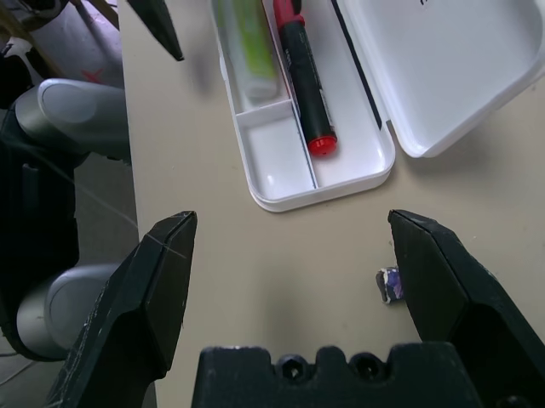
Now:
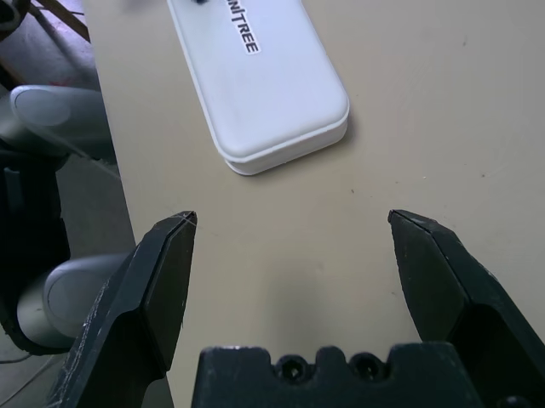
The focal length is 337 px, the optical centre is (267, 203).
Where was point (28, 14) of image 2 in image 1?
[69, 4]
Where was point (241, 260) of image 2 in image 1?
[262, 308]
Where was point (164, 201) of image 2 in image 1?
hidden
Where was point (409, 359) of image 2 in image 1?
on the gripper
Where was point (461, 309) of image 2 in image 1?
on the gripper
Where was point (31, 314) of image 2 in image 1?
[30, 322]
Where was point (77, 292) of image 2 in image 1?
[80, 302]
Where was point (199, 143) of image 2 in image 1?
[229, 168]
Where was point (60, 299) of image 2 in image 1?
[62, 308]
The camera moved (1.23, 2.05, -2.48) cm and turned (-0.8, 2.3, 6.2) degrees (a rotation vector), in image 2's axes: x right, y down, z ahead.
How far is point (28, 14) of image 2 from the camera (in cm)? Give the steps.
In image 1: (69, 4)
Lens distortion: small
With the camera's turn undone = (69, 4) rotated by (0.8, -2.3, -6.2) degrees = (27, 16)
Disparity in y = 16 − 14 = 2 px, too small to triangulate
Estimated depth ≈ 141.3 cm
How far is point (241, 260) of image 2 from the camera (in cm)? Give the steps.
In image 1: (262, 308)
Lens distortion: small
With the camera's turn undone = (262, 308) rotated by (0.8, -2.3, -6.2) degrees = (260, 304)
Disparity in y = 304 − 260 = 44 px
Pixels from centre = 304 − 203 = 101 px
Depth = (focal length × move down − pixels from centre × move ahead) ÷ disparity = (337 × 2.05 − 101 × (-2.48)) ÷ 44 = (690.85 − (-250.48)) ÷ 44 = 941.33 ÷ 44 = 21.4 cm
